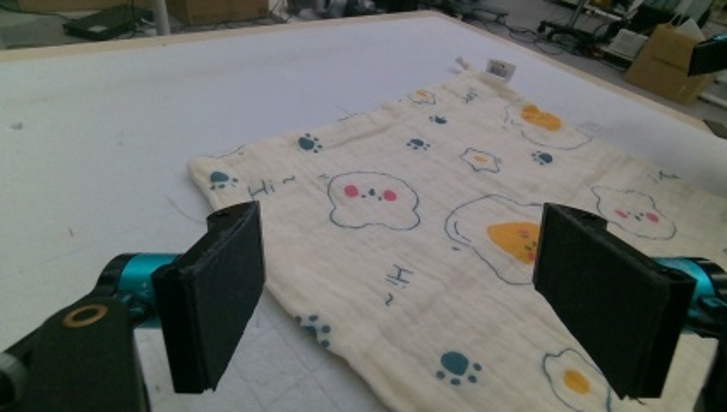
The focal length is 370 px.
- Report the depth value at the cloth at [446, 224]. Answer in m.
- Approximately 0.208 m.
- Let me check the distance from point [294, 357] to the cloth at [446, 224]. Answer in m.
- Roughly 0.111 m.
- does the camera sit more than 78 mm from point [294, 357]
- yes
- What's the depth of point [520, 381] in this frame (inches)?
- 5.7 in, roughly.
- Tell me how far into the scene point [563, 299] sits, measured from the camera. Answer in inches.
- 3.5 in, roughly.
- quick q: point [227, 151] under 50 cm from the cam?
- yes
